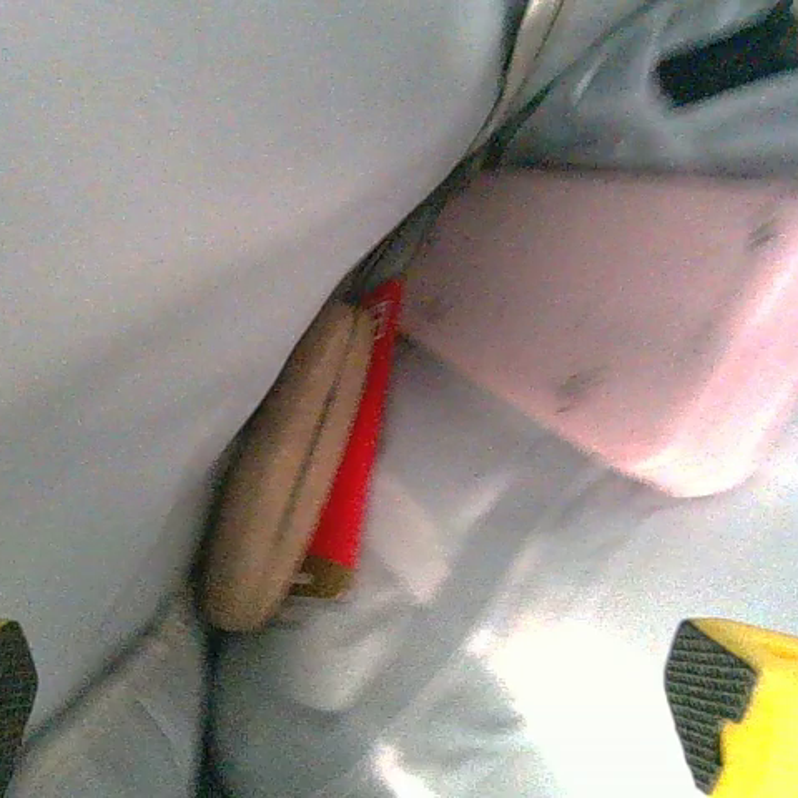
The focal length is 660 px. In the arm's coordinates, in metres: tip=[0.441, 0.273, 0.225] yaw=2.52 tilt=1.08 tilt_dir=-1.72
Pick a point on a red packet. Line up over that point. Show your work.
Red packet: at (353, 486)
Where the gripper would land: (668, 688)
Error right in the picture ≈ -0.128 m
Error up in the picture ≈ 0.095 m
Picture right, in the arm's axes = (cos(yaw), sin(yaw)) = (cos(2.52), sin(2.52)) = (-0.813, 0.582)
Picture up, in the arm's axes = (-sin(yaw), cos(yaw)) = (-0.582, -0.813)
Move = error right × picture right + error up × picture up = -0.128 × (-0.813, 0.582) + 0.095 × (-0.582, -0.813) = (0.049, -0.152) m
Goal = tip + move = (0.441, 0.273) + (0.049, -0.152) = (0.490, 0.121) m
Distance to move = √(0.049² + (-0.152)²) = 0.160 m
Already lined up (within 0.02 m)? 0.160 ≥ 0.02, so no
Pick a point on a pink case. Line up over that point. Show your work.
Pink case: at (670, 286)
Where the gripper would land: (668, 688)
Error right in the picture ≈ 0.029 m
Error up in the picture ≈ 0.131 m
Picture right, in the arm's axes = (cos(yaw), sin(yaw)) = (cos(2.52), sin(2.52)) = (-0.813, 0.582)
Picture up, in the arm's axes = (-sin(yaw), cos(yaw)) = (-0.582, -0.813)
Move = error right × picture right + error up × picture up = 0.029 × (-0.813, 0.582) + 0.131 × (-0.582, -0.813) = (-0.100, -0.090) m
Goal = tip + move = (0.441, 0.273) + (-0.100, -0.090) = (0.341, 0.183) m
Distance to move = √((-0.100)² + (-0.090)²) = 0.135 m
Already lined up (within 0.02 m)? 0.135 ≥ 0.02, so no
